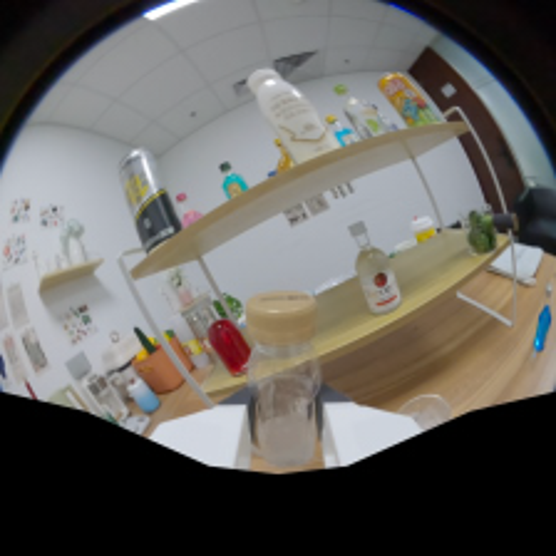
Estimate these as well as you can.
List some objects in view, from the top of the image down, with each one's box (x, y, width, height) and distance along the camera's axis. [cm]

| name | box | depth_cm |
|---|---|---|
| white bottle | [248, 70, 92, 94] | 16.6 |
| clear glass liquor bottle | [335, 84, 50, 55] | 17.3 |
| black and silver can | [119, 149, 62, 104] | 20.4 |
| small blue bottle | [221, 161, 27, 38] | 29.6 |
| pink bottle | [176, 194, 28, 34] | 31.8 |
| clear glass liquor bottle | [350, 221, 52, 94] | 20.0 |
| red bottle | [204, 308, 47, 69] | 23.2 |
| white bottle | [171, 315, 40, 55] | 70.3 |
| terracotta pot | [132, 338, 62, 57] | 59.4 |
| small blue bottle | [129, 377, 30, 38] | 50.6 |

